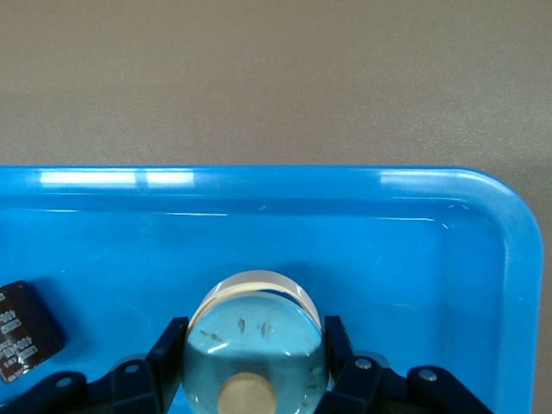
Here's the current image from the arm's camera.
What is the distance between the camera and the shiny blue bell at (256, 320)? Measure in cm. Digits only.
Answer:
12.2
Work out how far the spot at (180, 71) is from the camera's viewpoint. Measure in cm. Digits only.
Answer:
17.4
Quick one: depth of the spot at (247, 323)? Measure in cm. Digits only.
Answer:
12.2
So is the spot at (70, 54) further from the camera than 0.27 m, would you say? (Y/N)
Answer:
N
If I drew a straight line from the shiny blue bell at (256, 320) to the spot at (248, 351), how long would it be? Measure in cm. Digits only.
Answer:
1.1
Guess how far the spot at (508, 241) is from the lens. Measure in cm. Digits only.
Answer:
13.1
